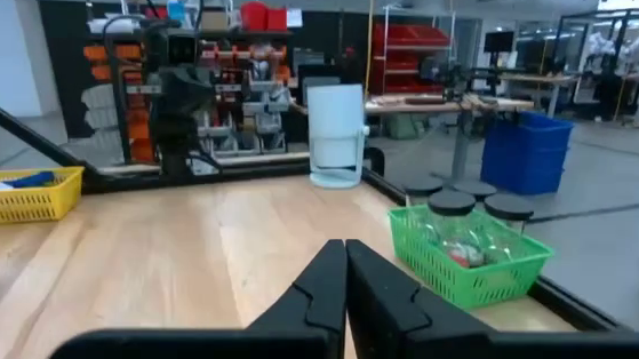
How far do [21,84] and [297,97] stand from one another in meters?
3.406

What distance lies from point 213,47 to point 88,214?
1.793 metres

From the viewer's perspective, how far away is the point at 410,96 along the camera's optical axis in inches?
110.97

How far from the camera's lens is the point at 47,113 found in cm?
397.1

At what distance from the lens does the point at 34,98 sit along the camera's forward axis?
3.901 meters

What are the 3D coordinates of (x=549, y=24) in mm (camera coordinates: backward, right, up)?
(-4799, 2893, 1952)

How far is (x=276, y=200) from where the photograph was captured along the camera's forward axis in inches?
25.62

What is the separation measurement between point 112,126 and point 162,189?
2079mm

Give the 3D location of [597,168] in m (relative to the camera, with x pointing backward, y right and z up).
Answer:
(-3.447, 2.532, 0.097)

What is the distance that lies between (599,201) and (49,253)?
3.262 meters

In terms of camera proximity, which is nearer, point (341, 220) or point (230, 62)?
point (341, 220)

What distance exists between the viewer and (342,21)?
12.518ft

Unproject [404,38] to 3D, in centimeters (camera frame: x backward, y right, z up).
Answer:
(-390.3, 86.9, 145.8)

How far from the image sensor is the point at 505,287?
37.2cm

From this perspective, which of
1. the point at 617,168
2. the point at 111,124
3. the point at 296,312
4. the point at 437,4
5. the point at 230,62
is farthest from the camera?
the point at 437,4

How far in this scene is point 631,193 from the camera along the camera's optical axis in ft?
9.372

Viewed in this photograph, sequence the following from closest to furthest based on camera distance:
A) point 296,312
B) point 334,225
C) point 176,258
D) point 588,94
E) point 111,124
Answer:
point 296,312 < point 176,258 < point 334,225 < point 111,124 < point 588,94

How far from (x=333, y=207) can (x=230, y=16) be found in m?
1.953

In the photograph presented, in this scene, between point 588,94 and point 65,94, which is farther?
point 588,94

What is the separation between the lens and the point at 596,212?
2.540m

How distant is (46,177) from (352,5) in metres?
4.145

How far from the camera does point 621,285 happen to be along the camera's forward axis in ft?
5.721

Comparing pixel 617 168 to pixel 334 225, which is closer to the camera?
pixel 334 225
